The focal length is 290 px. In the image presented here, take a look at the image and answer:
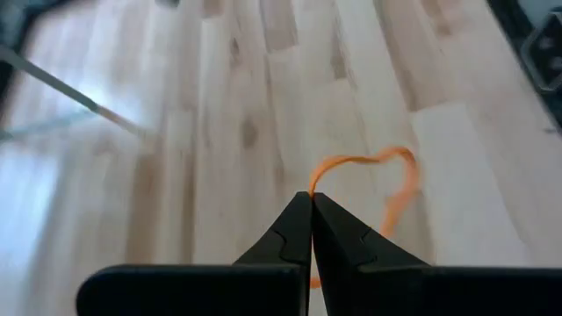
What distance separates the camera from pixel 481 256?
198 millimetres

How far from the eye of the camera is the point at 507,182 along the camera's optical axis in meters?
0.209

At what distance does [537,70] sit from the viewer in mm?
216

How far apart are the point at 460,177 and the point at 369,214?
0.249 feet

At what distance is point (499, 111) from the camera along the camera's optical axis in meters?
0.228

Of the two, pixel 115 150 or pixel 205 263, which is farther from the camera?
pixel 115 150

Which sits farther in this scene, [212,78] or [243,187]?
[212,78]

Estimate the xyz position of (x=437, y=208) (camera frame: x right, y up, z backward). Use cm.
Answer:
(12.0, -3.7, -21.8)

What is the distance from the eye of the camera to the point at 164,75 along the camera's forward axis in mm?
386

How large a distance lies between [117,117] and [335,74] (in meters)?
0.299

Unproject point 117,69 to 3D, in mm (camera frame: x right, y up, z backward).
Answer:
(-252, 138, -429)

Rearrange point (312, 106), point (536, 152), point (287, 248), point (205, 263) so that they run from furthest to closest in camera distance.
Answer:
1. point (312, 106)
2. point (205, 263)
3. point (536, 152)
4. point (287, 248)

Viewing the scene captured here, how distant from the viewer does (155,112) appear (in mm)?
365

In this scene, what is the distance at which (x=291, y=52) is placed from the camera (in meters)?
0.326

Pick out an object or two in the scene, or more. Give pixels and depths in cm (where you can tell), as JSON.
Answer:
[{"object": "desk", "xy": [227, 104], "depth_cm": 32.8}, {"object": "orange rubber band", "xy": [378, 179]}]

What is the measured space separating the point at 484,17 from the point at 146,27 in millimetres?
450

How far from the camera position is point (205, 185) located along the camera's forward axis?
298 millimetres

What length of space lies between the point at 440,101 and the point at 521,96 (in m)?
0.058
